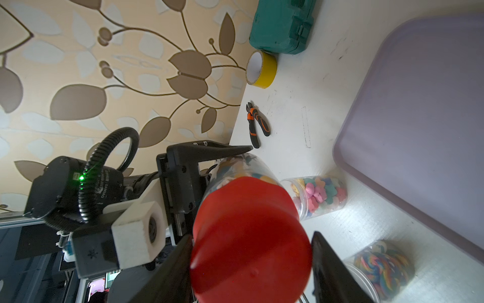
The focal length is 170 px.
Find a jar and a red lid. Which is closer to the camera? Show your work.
Jar: pixel (318, 195), depth: about 26.1 cm
Red lid: pixel (252, 256), depth: about 8.1 cm
Comparison: 8.1 < 26.1
Answer: red lid
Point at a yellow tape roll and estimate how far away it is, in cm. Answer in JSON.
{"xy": [261, 70], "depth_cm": 44.9}
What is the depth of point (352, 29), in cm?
29.9
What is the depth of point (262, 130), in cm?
48.5
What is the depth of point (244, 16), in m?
0.558
